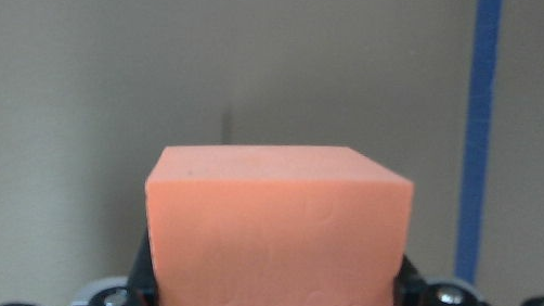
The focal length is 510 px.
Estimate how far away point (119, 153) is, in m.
0.220
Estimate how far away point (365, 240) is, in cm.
11.9
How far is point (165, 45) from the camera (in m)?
0.214
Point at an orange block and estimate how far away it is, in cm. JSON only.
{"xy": [279, 240], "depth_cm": 11.9}
